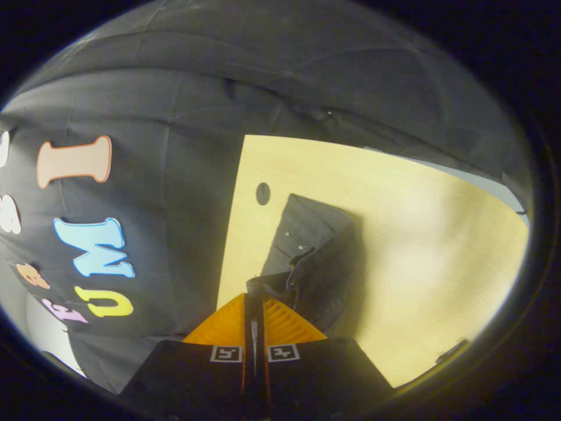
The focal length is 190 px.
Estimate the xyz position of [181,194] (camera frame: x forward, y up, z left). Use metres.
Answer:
(0.573, 0.065, 0.335)

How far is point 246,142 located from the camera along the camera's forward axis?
52.5 cm

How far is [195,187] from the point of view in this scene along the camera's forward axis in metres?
0.594

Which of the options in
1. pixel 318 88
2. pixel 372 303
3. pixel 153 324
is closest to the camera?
pixel 372 303

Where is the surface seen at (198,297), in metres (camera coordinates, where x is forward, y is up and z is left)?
(0.810, -0.520, 0.408)

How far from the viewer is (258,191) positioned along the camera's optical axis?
1.578ft

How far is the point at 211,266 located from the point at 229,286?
5.94 inches

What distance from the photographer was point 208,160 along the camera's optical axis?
1.923 feet

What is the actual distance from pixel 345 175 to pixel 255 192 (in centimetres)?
26.7

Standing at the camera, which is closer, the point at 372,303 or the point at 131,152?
the point at 372,303

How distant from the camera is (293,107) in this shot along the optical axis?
63.8cm

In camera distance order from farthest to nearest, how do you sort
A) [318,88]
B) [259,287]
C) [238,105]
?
[238,105] > [318,88] > [259,287]

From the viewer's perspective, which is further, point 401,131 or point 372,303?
point 401,131

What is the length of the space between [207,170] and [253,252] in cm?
35.3

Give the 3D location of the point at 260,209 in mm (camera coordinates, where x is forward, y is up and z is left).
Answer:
(472, 3, 49)

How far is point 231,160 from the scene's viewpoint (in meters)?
0.627

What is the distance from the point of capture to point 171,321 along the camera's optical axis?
797 millimetres

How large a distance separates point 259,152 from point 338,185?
0.260 meters

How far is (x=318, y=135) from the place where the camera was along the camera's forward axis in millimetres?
778

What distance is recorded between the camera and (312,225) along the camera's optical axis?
32.4cm

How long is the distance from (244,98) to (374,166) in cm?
50.9

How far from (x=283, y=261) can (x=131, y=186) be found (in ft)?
1.752

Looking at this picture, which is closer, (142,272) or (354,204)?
(354,204)
